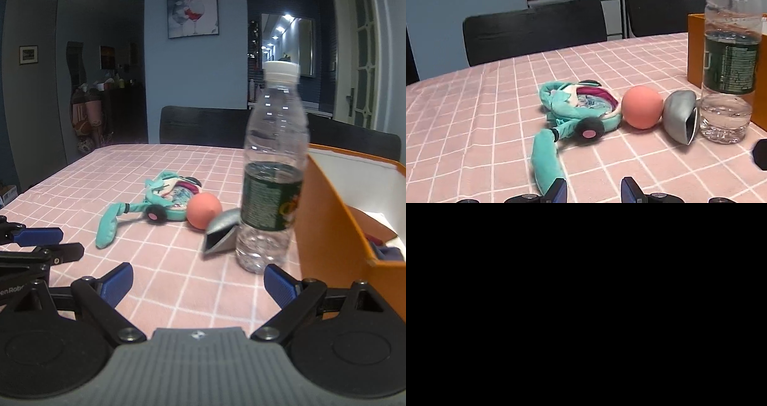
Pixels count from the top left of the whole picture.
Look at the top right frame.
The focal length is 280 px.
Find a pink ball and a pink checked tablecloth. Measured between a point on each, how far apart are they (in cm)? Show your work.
Pink ball: at (642, 107), depth ≈ 31.0 cm
Pink checked tablecloth: at (444, 138), depth ≈ 35.5 cm
Difference across the image ≈ 26.9 cm
Depth difference = 35.5 − 31.0 = 4.5 cm
Straight-line distance = √(difference across the image² + depth difference²) = √(26.9² + 4.5²) = 27.3 cm
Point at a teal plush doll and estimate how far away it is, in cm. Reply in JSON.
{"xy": [573, 111], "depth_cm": 30.9}
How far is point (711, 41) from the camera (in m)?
0.25
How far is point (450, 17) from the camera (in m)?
1.66
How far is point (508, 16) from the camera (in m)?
0.71
